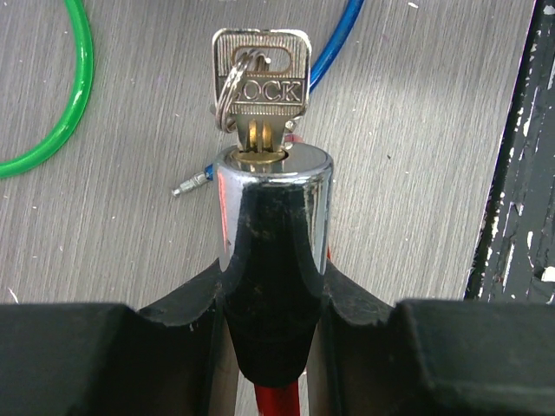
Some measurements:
Give me the width of the silver key, please.
=> 1.8 centimeters.
Guess how far the silver key is from the lens.
1: 6.8 centimeters
2: 31.4 centimeters
3: 18.8 centimeters
4: 11.3 centimeters
=> 1
